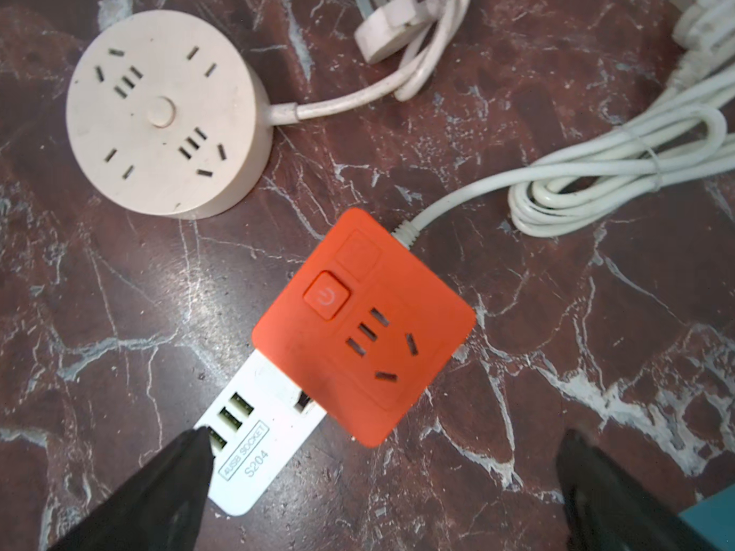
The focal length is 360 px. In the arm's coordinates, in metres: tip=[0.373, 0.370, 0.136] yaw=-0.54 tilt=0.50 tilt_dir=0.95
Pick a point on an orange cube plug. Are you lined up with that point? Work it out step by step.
Orange cube plug: pixel (362, 326)
Where the gripper would land: (376, 401)
Offset right in the image ≈ -0.005 m
Offset up in the image ≈ 0.024 m
Image right, in the arm's axes = (cos(yaw), sin(yaw)) = (cos(-0.54), sin(-0.54)) = (0.858, -0.514)
Image up, in the arm's axes = (-sin(yaw), cos(yaw)) = (0.514, 0.858)
Move = offset right × image right + offset up × image up = -0.005 × (0.858, -0.514) + 0.024 × (0.514, 0.858) = (0.008, 0.023) m
Goal = tip + move = (0.373, 0.370) + (0.008, 0.023) = (0.381, 0.393) m
Distance to move = √(0.008² + 0.023²) = 0.024 m
Lined up (within 0.02 m)? 0.024 ≥ 0.02, so no
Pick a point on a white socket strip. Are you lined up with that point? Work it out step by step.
White socket strip: pixel (251, 438)
Where the gripper would land: (376, 401)
Offset right in the image ≈ -0.063 m
Offset up in the image ≈ -0.043 m
Image right, in the arm's axes = (cos(yaw), sin(yaw)) = (cos(-0.54), sin(-0.54)) = (0.858, -0.514)
Image up, in the arm's axes = (-sin(yaw), cos(yaw)) = (0.514, 0.858)
Move = offset right × image right + offset up × image up = -0.063 × (0.858, -0.514) + (-0.043) × (0.514, 0.858) = (-0.076, -0.005) m
Goal = tip + move = (0.373, 0.370) + (-0.076, -0.005) = (0.297, 0.365) m
Distance to move = √((-0.076)² + (-0.005)²) = 0.076 m
Lined up (within 0.02 m)? 0.076 ≥ 0.02, so no
